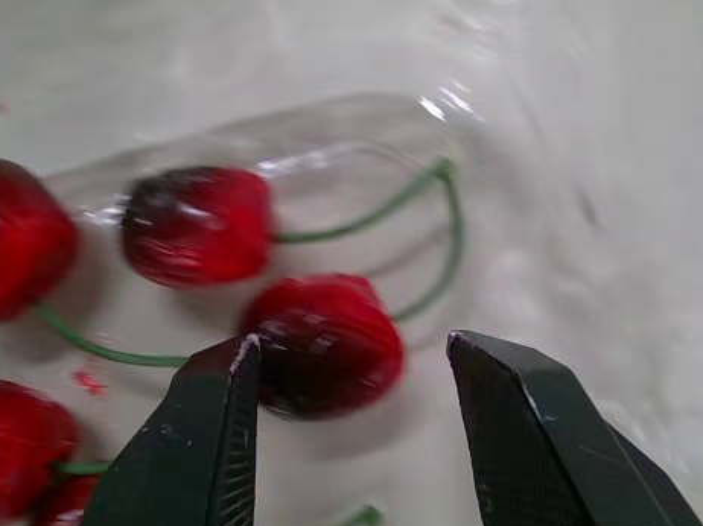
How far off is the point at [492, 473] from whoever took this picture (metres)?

0.092

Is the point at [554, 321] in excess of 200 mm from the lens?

nope

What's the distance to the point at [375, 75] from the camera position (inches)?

5.1

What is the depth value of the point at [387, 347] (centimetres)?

10.5

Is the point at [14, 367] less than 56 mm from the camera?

nope

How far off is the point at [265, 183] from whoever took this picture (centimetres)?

11.9

